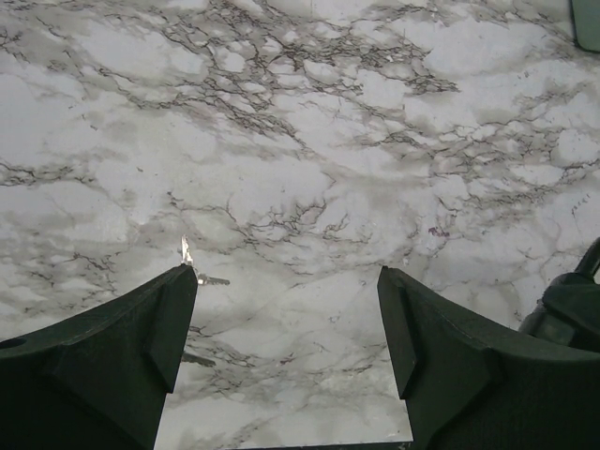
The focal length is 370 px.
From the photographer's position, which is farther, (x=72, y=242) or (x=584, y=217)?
(x=584, y=217)

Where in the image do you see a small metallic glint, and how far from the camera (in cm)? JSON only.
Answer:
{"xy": [187, 250], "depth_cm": 32.8}

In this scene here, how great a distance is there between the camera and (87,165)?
0.318 meters

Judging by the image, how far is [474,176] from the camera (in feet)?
1.346

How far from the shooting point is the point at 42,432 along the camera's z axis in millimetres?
65

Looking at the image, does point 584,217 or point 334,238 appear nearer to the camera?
point 334,238

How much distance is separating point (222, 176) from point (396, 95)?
0.210 meters

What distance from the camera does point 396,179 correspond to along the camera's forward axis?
1.268 ft

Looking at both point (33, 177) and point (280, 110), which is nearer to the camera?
point (33, 177)

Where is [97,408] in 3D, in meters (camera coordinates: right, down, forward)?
(-0.044, 0.038, 0.078)

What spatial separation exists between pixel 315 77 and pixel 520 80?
0.263 m

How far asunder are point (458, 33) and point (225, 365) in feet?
1.471

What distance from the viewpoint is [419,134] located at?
1.315 feet

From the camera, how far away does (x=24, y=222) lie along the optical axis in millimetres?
301

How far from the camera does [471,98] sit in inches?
16.68

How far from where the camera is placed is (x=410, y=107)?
40.3 cm

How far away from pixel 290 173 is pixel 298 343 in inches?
6.36

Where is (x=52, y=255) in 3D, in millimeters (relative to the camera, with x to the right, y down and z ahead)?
(-209, 22, 303)
